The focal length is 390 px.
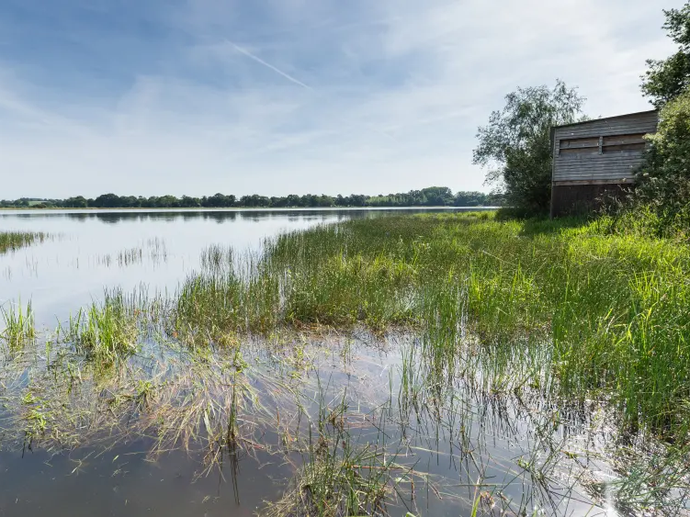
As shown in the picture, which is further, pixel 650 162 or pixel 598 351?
pixel 650 162

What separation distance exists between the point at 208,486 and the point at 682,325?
437 cm

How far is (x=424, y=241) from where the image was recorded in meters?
12.6

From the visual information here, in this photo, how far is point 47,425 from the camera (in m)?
3.61

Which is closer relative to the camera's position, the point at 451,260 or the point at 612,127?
the point at 451,260

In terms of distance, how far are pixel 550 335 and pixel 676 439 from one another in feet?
7.05

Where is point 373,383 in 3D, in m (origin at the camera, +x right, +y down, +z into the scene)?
(0.32, 1.34, 4.21)

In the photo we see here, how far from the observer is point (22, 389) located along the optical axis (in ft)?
14.5

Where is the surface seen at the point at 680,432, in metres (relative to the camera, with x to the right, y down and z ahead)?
(2.30, 1.19, 2.50)

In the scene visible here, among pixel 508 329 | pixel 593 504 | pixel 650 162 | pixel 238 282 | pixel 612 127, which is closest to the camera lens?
pixel 593 504

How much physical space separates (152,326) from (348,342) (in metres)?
3.43

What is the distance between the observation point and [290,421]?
3487 millimetres

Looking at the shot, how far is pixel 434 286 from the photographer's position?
680 cm

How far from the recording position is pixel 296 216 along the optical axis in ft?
198

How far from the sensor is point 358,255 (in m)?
10.5

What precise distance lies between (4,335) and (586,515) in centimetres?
760

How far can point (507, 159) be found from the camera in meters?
26.6

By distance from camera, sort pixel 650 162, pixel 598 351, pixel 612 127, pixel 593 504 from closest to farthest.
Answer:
pixel 593 504 → pixel 598 351 → pixel 650 162 → pixel 612 127

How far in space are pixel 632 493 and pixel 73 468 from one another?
12.4 ft

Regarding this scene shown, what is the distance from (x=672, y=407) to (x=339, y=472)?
2.63 metres

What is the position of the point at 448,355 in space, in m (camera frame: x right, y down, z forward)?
(1.19, 1.10, 4.37)

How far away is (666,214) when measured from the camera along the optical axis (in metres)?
8.20
